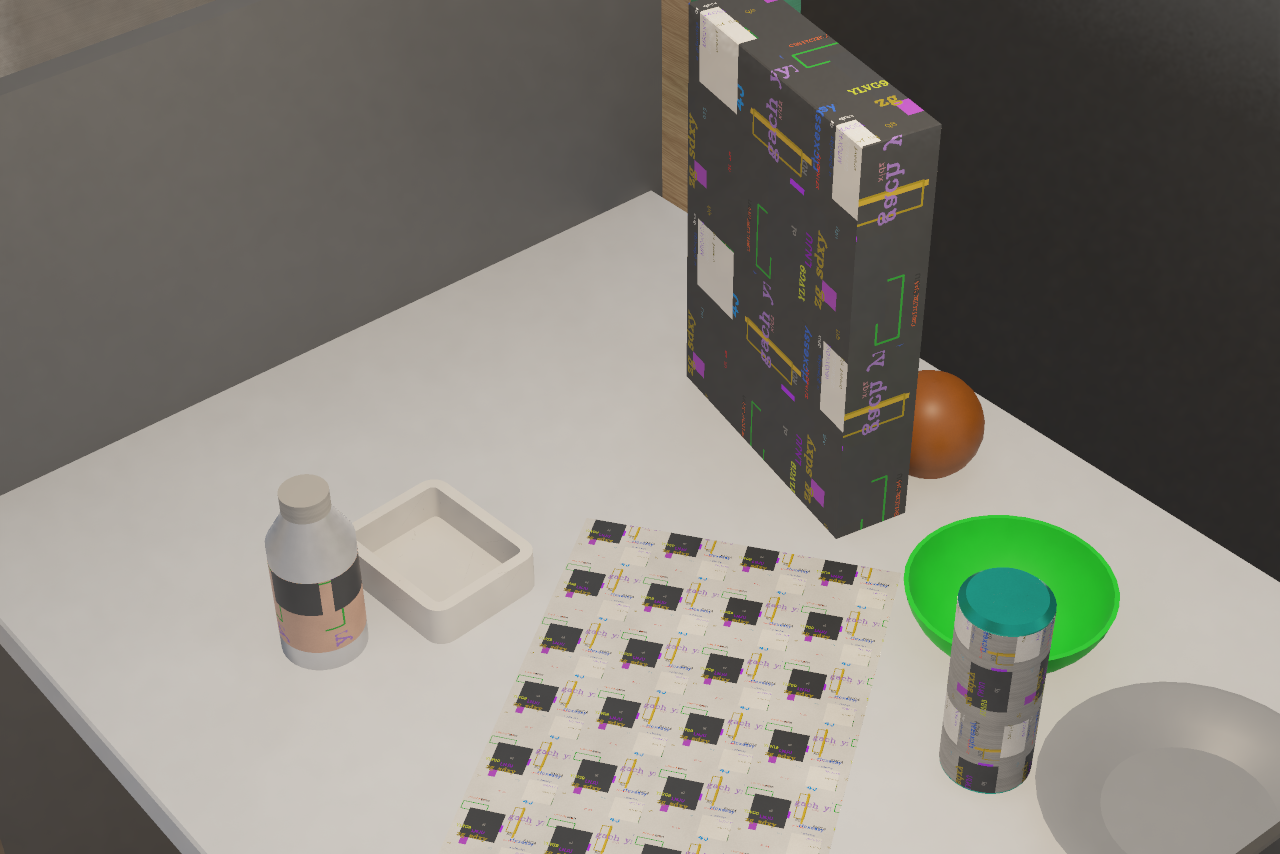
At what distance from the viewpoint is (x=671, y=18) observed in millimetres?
3178

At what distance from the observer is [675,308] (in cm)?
155.8

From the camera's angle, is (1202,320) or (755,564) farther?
(1202,320)

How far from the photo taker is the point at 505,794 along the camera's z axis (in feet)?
3.902

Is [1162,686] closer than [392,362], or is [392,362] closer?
[1162,686]

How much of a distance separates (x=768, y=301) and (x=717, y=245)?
0.217ft

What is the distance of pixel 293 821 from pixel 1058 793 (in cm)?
43.2

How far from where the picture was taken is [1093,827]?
115.6 cm

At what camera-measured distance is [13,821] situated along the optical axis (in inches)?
61.19

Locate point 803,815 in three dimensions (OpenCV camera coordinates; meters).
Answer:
(0.092, 0.220, 1.175)

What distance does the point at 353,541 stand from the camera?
4.043 feet

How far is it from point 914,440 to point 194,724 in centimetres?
49.1

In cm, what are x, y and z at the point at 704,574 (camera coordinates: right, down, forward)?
(4.1, 9.4, 133.1)

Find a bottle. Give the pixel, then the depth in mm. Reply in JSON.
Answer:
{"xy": [315, 577], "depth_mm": 1220}

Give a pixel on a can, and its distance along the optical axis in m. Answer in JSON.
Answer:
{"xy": [996, 679], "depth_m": 1.124}

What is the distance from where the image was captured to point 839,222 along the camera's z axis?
1.219 meters

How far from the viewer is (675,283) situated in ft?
5.196

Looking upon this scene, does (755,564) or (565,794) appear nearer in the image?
(565,794)

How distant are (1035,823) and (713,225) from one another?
1.465 feet
